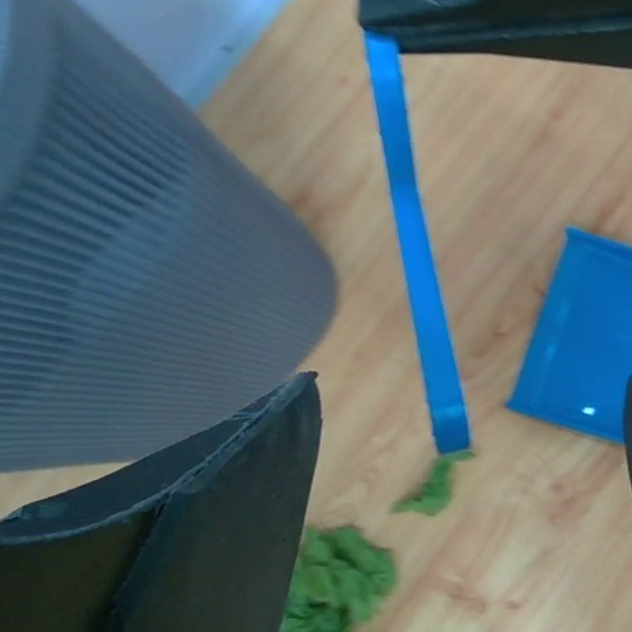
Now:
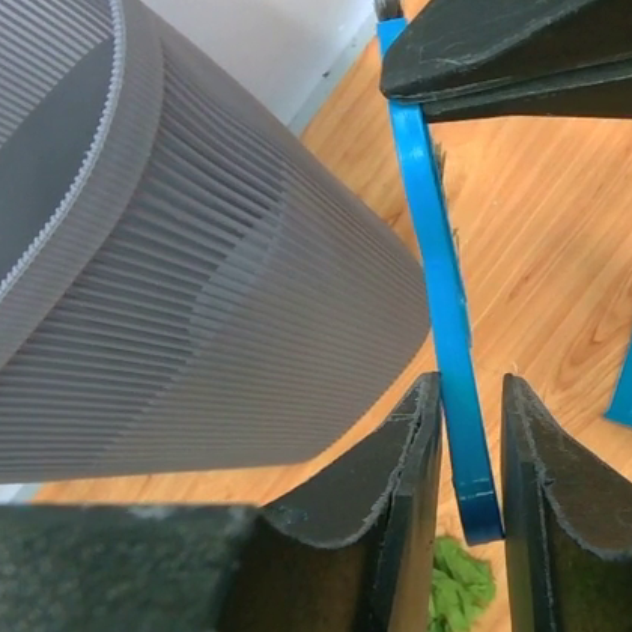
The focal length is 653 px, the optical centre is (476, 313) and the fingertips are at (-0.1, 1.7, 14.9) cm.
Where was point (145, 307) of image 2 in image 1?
[20, 292]
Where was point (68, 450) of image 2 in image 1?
out of view
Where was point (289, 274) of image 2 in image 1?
[184, 258]
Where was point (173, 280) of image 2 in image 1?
[53, 263]
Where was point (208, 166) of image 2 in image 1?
[100, 144]
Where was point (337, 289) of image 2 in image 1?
[236, 275]
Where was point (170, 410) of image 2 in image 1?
[50, 403]
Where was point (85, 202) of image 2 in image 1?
out of view
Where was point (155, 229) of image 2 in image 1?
[37, 209]
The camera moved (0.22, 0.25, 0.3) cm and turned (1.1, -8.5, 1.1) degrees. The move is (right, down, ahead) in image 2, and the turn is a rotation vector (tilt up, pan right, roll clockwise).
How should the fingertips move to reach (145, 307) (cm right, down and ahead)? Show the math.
In image 1: (20, 292)
Lens distortion: small, but the parallax is too slight for a reliable depth
Depth ≈ 26.1 cm
Right of the camera ≈ -13.4 cm
Down from the camera ≈ -0.2 cm
From the fingertips = (right, down, depth) - fingertips = (-13.4, -0.2, 26.1) - (-0.1, 1.7, 14.9) = (-13.3, -1.9, 11.2) cm
If I closed now, would that point be between the fingertips? no
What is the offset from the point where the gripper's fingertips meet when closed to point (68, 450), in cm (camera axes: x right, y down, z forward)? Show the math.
In image 1: out of view, so can't triangulate
Depth ≈ 29.3 cm
Right of the camera ≈ -18.6 cm
Down from the camera ≈ 6.2 cm
From the fingertips = (right, down, depth) - fingertips = (-18.6, 6.2, 29.3) - (-0.1, 1.7, 14.9) = (-18.5, 4.5, 14.4) cm
If I closed now, would that point be between the fingertips? no
